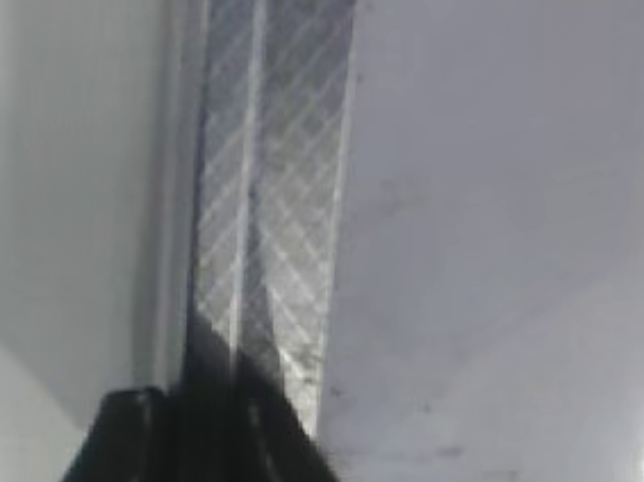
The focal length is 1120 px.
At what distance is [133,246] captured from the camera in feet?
0.390

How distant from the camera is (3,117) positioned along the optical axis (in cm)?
10.8

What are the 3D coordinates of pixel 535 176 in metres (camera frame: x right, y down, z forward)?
(0.024, -0.008, 0.132)

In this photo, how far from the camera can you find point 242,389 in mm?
117

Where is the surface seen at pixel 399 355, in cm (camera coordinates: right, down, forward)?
(0.9, 1.4, 13.6)

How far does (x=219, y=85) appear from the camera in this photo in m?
0.113

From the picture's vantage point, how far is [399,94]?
4.84 inches

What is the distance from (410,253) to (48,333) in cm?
4.2

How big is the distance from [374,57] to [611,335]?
0.049 meters

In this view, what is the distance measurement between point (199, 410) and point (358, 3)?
0.153 ft

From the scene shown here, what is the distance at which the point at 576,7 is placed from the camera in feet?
0.412

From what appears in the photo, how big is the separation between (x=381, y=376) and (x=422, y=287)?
0.039ft

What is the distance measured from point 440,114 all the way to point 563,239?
0.076ft

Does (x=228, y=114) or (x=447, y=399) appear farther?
(x=447, y=399)

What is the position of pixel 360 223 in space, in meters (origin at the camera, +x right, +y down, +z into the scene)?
(0.004, -0.002, 0.127)

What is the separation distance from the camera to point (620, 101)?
0.132 meters

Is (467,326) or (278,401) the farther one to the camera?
(467,326)

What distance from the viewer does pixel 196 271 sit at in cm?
11.7

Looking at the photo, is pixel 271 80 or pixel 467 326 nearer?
pixel 271 80

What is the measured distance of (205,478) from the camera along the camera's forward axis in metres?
0.126
